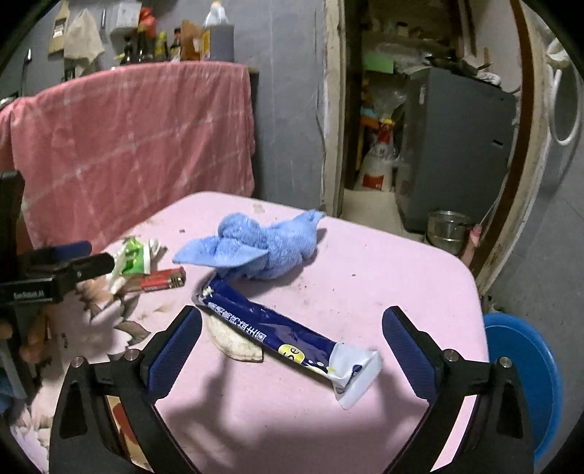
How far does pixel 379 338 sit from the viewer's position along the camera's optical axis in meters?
0.153

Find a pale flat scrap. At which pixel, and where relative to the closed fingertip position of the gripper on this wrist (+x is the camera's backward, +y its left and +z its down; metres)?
[235,343], offset (-0.019, 0.040, 0.036)

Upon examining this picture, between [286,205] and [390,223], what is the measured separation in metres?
0.680

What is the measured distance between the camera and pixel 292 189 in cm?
76.3

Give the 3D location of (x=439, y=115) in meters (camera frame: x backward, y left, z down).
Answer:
(-0.684, -0.642, -0.550)

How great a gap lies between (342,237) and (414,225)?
97.9cm

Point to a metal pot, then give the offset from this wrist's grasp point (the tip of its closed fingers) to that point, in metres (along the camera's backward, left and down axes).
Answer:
(447, 232), offset (-0.640, -0.660, -0.083)

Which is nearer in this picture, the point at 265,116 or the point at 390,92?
the point at 265,116

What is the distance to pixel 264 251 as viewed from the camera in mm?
174

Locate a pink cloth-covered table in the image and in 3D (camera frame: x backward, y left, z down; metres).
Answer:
(383, 277), at (-0.207, -0.093, 0.034)

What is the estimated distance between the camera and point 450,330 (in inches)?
5.84

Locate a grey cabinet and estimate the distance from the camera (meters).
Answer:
[456,153], 0.746 meters

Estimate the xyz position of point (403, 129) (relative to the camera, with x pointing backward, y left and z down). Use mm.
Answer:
(-1172, -732, -732)

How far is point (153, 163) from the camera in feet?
1.067

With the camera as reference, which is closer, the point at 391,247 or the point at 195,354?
the point at 195,354

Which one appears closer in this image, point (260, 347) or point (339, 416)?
point (339, 416)

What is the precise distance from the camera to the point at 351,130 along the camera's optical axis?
4.100 ft

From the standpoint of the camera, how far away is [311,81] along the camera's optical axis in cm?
52.5

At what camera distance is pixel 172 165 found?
1.202ft

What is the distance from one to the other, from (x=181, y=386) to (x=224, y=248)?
113 millimetres

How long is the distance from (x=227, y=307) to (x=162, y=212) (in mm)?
250
